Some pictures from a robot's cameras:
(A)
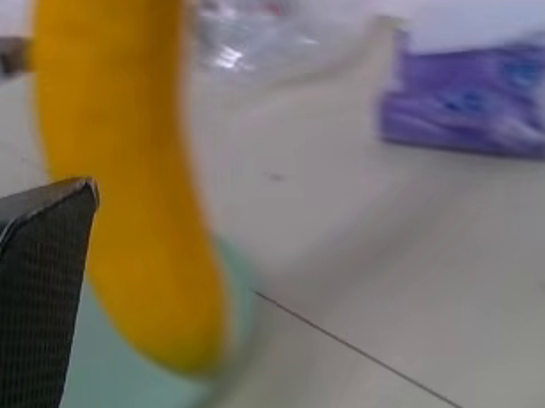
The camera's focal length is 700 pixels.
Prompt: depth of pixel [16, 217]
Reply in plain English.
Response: The distance from the camera to pixel [16, 217] is 7.5cm.

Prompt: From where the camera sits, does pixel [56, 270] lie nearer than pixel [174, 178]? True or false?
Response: true

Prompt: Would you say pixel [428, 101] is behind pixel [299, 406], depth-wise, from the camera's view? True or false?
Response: true

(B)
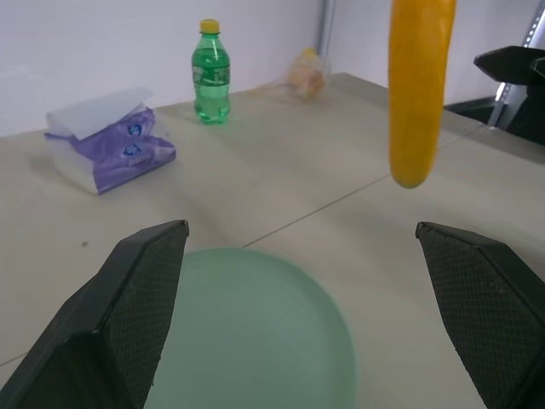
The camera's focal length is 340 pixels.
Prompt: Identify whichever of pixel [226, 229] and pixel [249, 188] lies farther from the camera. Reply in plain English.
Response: Out of pixel [226, 229] and pixel [249, 188], the one further from the camera is pixel [249, 188].

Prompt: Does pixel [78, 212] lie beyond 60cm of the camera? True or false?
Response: false

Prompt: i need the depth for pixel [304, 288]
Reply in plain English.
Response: The distance between the lens and pixel [304, 288] is 28.6cm.

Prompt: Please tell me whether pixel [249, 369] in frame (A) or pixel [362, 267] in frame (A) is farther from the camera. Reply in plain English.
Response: Ranking pixel [249, 369] in frame (A) and pixel [362, 267] in frame (A) by depth, the farther comes out as pixel [362, 267] in frame (A).

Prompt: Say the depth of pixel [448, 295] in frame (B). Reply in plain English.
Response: In camera coordinates, pixel [448, 295] in frame (B) has a depth of 8.4cm.

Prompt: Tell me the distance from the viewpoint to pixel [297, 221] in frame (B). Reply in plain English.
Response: Looking through the camera, pixel [297, 221] in frame (B) is about 38.6cm away.

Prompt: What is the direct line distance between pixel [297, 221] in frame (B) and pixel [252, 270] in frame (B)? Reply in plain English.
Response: The direct distance between pixel [297, 221] in frame (B) and pixel [252, 270] in frame (B) works out to 10.6cm.

